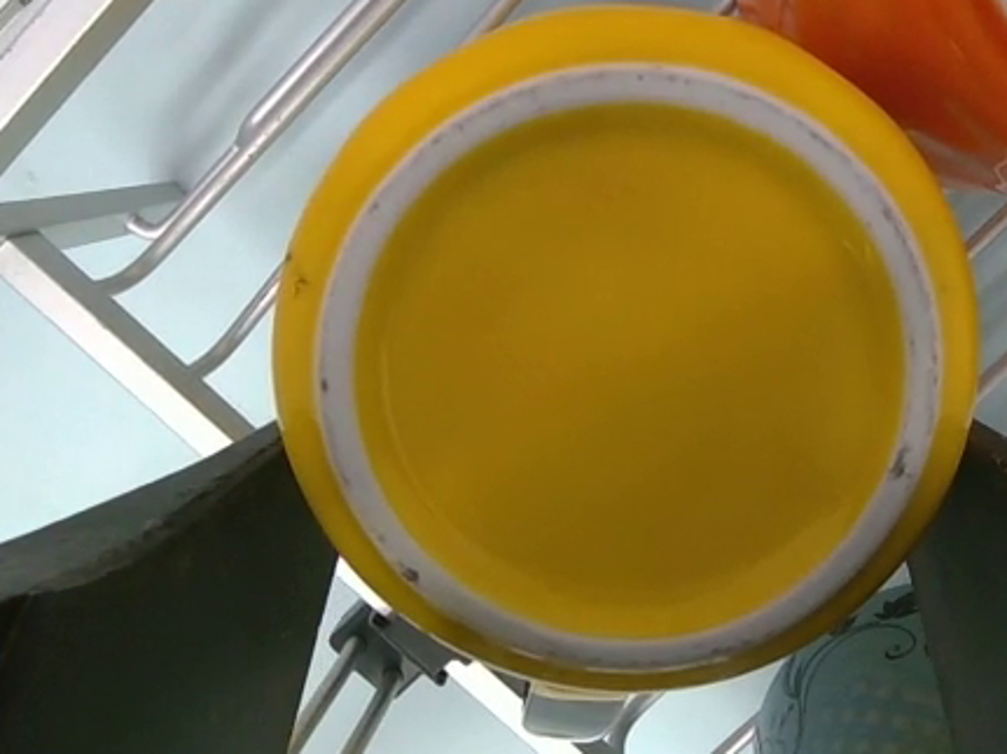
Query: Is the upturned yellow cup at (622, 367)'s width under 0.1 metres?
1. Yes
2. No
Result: 1
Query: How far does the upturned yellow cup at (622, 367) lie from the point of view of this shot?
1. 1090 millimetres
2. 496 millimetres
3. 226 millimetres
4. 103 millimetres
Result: 4
